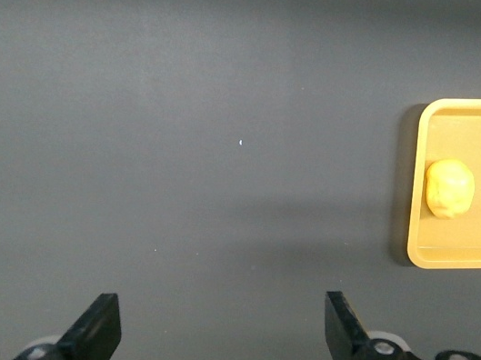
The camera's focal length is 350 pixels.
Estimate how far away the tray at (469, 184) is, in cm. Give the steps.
Real span ≈ 26.8 cm
Endpoints: (469, 99), (469, 268)
Apparent span = 268 − 99 = 169 px
Distance = focal length × real span ÷ apparent span = 350 × 26.8 ÷ 169 = 55.5 cm
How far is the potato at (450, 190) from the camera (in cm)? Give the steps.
Real span ≈ 8.8 cm
Endpoints: (450, 159), (450, 218)
Apparent span = 218 − 159 = 59 px
Distance = focal length × real span ÷ apparent span = 350 × 8.8 ÷ 59 = 52.2 cm
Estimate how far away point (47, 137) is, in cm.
53.1
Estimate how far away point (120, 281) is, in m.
0.575
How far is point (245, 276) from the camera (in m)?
0.581
